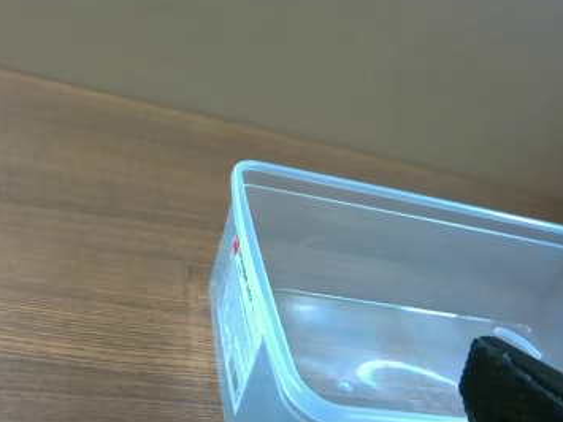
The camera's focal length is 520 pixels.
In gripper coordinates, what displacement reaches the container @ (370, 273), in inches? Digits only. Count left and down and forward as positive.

[-4.3, 6.5, 9.8]

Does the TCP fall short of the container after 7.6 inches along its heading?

Yes.

